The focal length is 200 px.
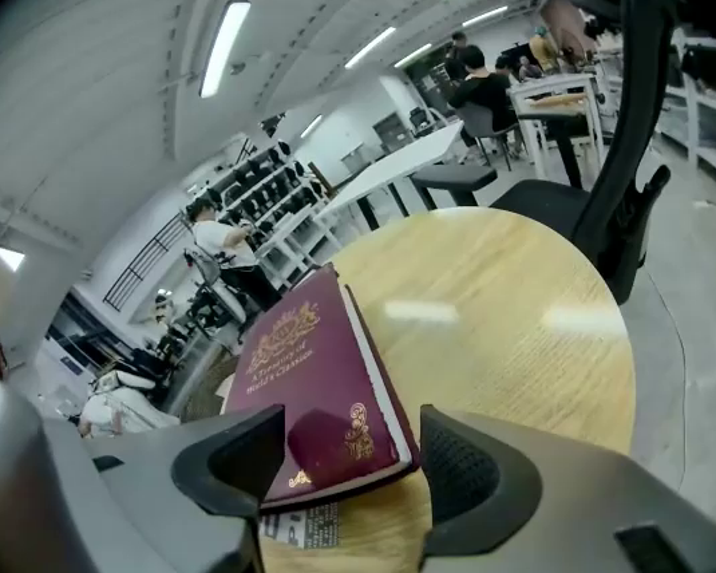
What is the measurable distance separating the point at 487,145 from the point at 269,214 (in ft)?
10.395

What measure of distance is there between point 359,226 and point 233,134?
129.79 inches

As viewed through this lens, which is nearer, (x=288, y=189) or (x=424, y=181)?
(x=424, y=181)

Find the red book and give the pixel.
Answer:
(311, 378)

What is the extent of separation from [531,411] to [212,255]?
1.927 meters

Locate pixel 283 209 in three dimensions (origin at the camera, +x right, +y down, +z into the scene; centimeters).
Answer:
(-118.3, -124.3, 306.6)

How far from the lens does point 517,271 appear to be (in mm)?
177

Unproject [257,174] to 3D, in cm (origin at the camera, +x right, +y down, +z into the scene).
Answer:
(-153.3, -176.0, 279.5)

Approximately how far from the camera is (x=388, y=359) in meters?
0.199

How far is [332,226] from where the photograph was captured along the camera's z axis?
3.776 meters

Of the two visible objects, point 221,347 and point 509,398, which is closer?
point 509,398

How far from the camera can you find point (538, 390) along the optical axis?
99 mm

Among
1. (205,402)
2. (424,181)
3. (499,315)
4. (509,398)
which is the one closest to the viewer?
(509,398)

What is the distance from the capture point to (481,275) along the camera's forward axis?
0.203m

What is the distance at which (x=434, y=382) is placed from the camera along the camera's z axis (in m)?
0.153

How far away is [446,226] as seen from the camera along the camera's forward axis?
31.1 centimetres

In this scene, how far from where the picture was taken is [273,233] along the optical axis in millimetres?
2181

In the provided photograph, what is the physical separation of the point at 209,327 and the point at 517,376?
162.63 inches
